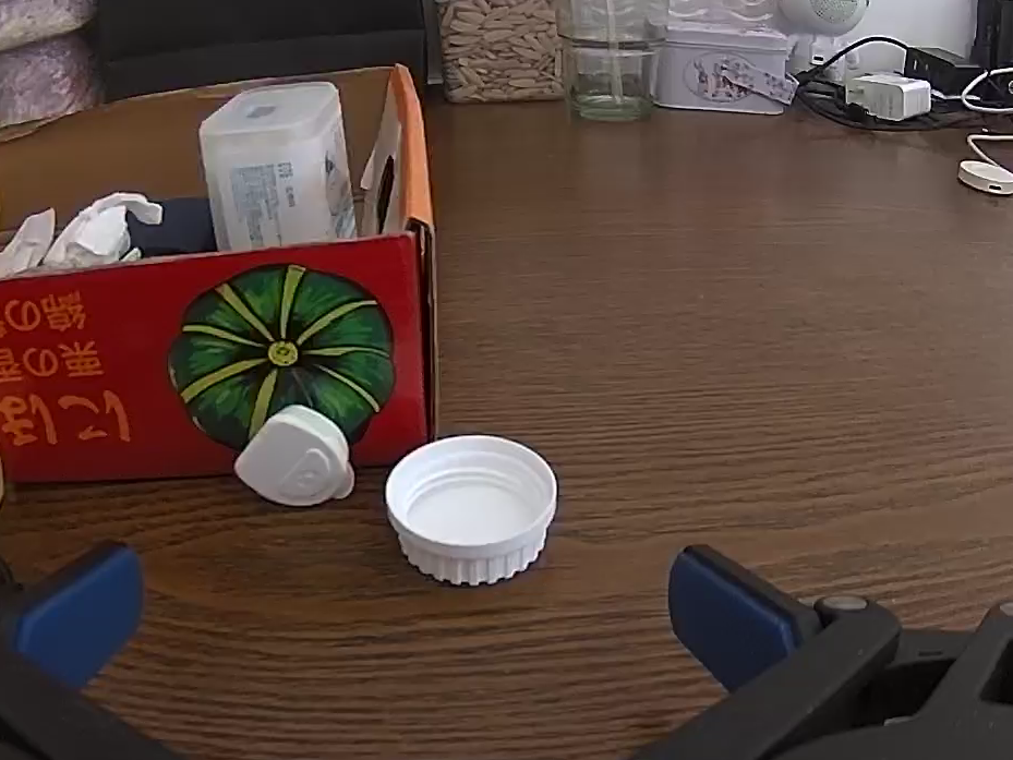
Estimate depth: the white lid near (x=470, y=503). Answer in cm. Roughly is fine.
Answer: Approximately 19 cm.
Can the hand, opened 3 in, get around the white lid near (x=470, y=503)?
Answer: Yes.
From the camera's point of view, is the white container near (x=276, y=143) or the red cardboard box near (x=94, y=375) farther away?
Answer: The white container.
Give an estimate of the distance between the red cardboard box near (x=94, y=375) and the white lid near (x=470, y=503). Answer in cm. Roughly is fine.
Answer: Approximately 10 cm.
